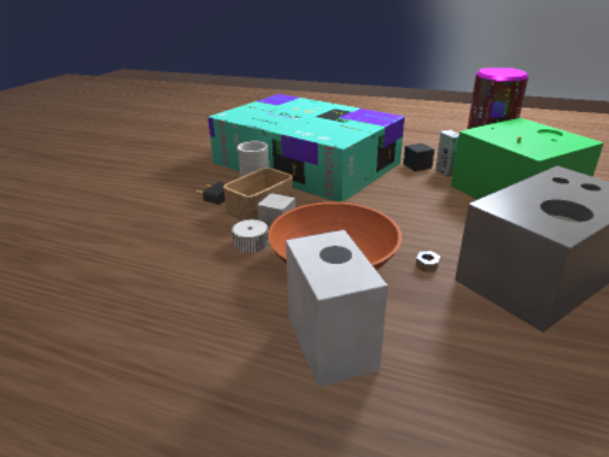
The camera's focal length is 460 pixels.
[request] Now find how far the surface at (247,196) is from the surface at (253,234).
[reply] 0.059 metres
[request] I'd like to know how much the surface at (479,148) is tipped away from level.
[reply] 89°
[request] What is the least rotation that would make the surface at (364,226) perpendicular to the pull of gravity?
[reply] 51°
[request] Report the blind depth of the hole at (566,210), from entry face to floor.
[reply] 0.015 metres
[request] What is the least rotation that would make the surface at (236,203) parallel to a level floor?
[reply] 90°
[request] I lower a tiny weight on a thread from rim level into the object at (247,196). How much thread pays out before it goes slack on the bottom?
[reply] 0.031 metres
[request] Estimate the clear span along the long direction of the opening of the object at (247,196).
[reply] 0.070 metres
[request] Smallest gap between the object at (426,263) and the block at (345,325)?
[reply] 0.093 metres
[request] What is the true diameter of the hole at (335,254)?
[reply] 0.023 metres
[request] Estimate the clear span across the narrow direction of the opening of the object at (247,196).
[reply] 0.044 metres
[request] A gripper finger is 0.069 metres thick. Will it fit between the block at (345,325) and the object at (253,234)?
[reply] yes
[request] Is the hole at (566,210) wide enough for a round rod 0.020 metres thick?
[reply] yes
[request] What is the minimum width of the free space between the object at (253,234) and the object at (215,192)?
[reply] 0.081 metres
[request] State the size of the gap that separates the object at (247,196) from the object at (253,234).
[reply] 0.025 metres
